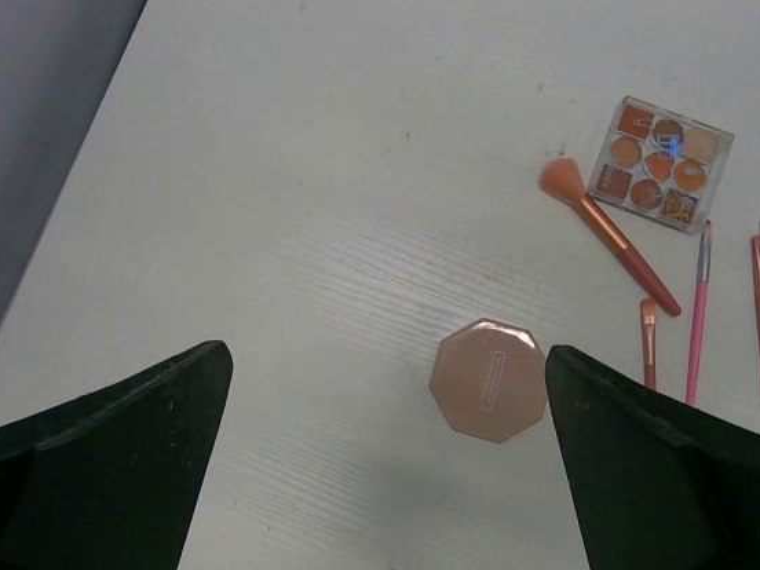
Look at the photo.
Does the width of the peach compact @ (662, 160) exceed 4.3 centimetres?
Yes
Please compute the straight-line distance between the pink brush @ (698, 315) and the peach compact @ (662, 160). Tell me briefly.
Roughly 9.5 centimetres in a straight line.
